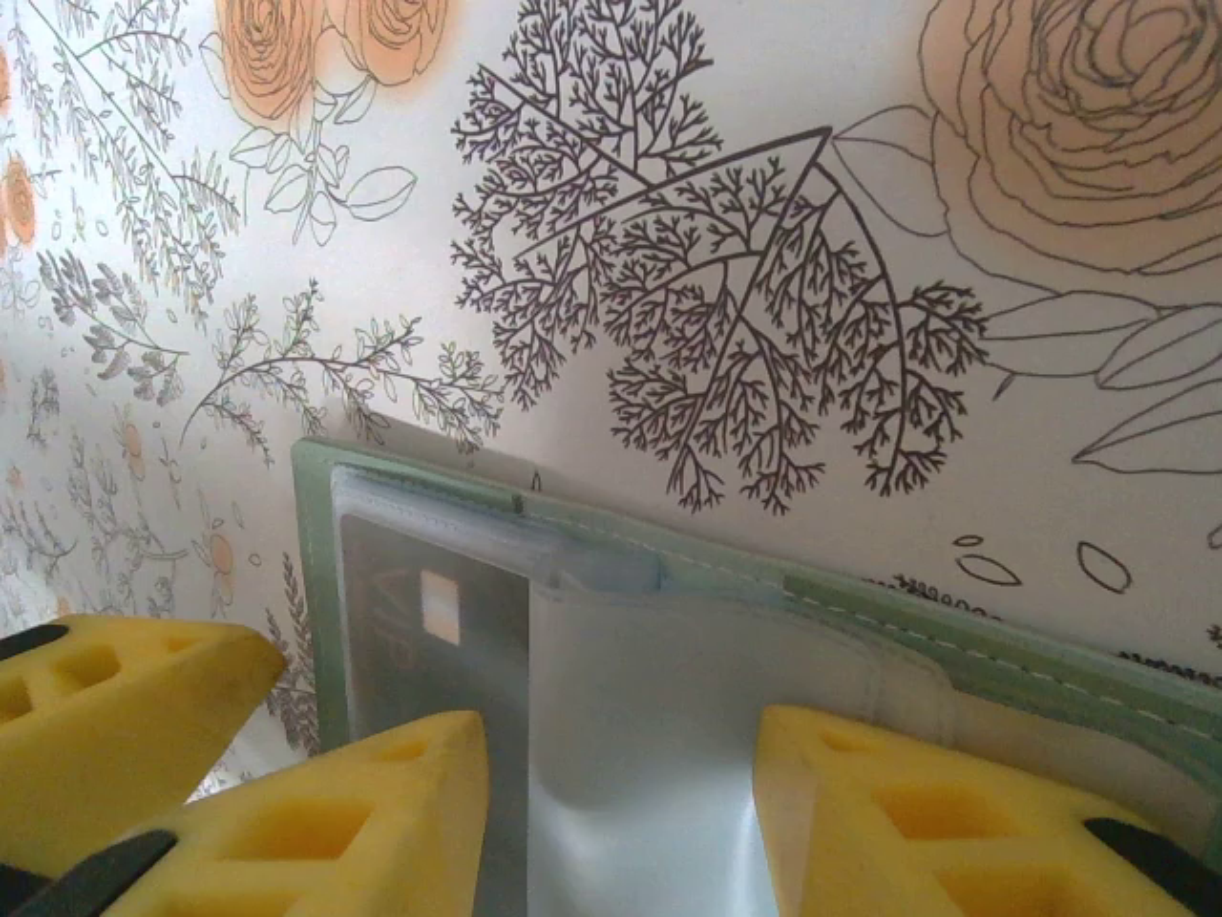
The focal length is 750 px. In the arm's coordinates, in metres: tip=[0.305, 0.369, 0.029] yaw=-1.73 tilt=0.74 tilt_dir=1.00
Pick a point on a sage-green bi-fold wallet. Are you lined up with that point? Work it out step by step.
Sage-green bi-fold wallet: pixel (621, 648)
Spot straight below the gripper: (657, 721)
Offset right in the image ≈ -0.005 m
Offset up in the image ≈ 0.010 m
Image right, in the arm's axes = (cos(yaw), sin(yaw)) = (cos(-1.73), sin(-1.73)) = (-0.159, -0.987)
Image up, in the arm's axes = (-sin(yaw), cos(yaw)) = (0.987, -0.159)
Move = offset right × image right + offset up × image up = -0.005 × (-0.159, -0.987) + 0.010 × (0.987, -0.159) = (0.011, 0.003) m
Goal = tip + move = (0.305, 0.369) + (0.011, 0.003) = (0.316, 0.372) m
Distance to move = √(0.011² + 0.003²) = 0.011 m
Lined up (within 0.02 m)? 0.011 < 0.02, so yes
